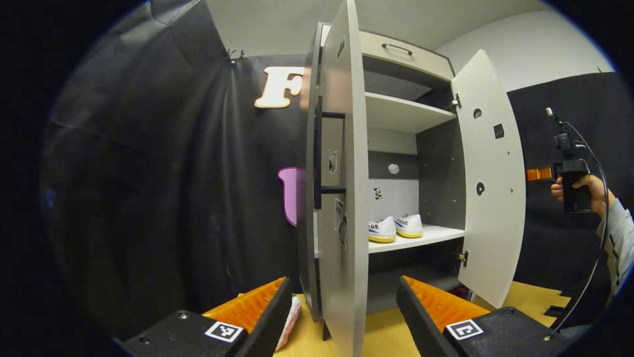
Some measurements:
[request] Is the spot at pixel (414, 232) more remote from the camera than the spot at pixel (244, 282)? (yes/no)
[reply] No
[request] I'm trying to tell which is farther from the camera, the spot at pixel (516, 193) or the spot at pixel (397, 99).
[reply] spot at pixel (397, 99)
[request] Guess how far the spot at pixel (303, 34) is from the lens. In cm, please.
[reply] 100.2
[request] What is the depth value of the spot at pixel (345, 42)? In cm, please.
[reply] 24.5
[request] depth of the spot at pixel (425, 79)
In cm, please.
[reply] 62.7
